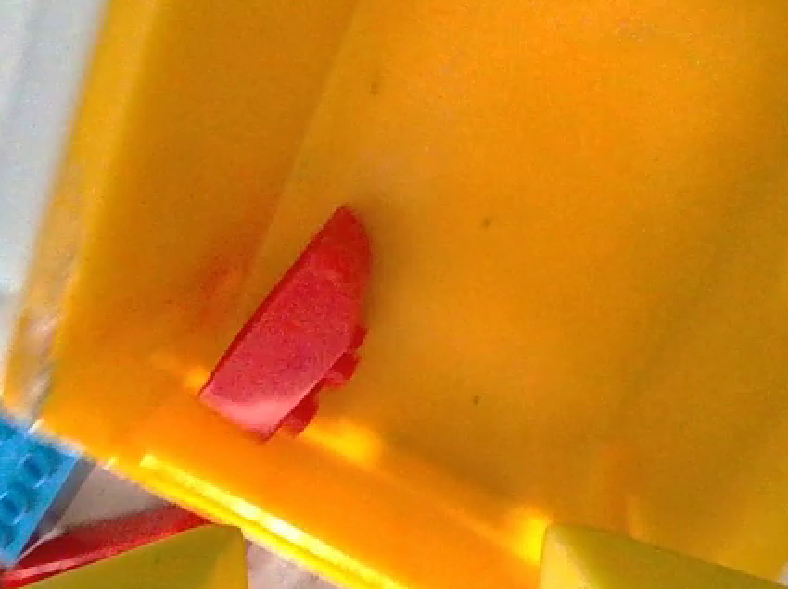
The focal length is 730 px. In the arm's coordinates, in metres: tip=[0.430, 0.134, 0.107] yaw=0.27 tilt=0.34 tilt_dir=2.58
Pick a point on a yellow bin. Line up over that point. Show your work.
Yellow bin: pixel (620, 117)
Going straight down, the gripper lands at: (475, 352)
Offset right in the image ≈ 0.032 m
Offset up in the image ≈ 0.056 m
Image right, in the arm's axes = (cos(yaw), sin(yaw)) = (cos(0.27), sin(0.27)) = (0.964, 0.267)
Image up, in the arm's axes = (-sin(yaw), cos(yaw)) = (-0.267, 0.964)
Move = offset right · image right + offset up · image up = 0.032 · (0.964, 0.267) + 0.056 · (-0.267, 0.964) = (0.016, 0.063) m
New position = tip + move = (0.430, 0.134) + (0.016, 0.063) = (0.446, 0.197) m
Distance to move = √(0.016² + 0.063²) = 0.065 m
Lined up before the move (within 0.02 m)? 0.065 ≥ 0.02, so no
